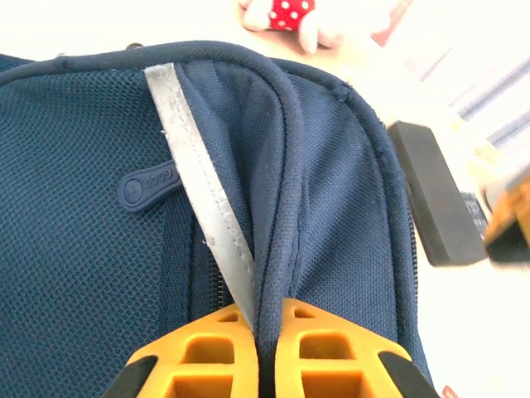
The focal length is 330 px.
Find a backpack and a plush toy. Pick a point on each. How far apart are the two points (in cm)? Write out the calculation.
Backpack: at (102, 277), depth ≈ 11.6 cm
Plush toy: at (301, 16), depth ≈ 44.8 cm
Offset across the image ≈ 30.3 cm
Depth offset = 44.8 - 11.6 = 33.2 cm
Straight-line distance = sqrt(offset across the image^2 + depth offset^2) = sqrt(30.3^2 + 33.2^2) = 44.9 cm
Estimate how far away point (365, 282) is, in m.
0.099
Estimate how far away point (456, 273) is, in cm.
37.1
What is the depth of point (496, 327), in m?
0.354
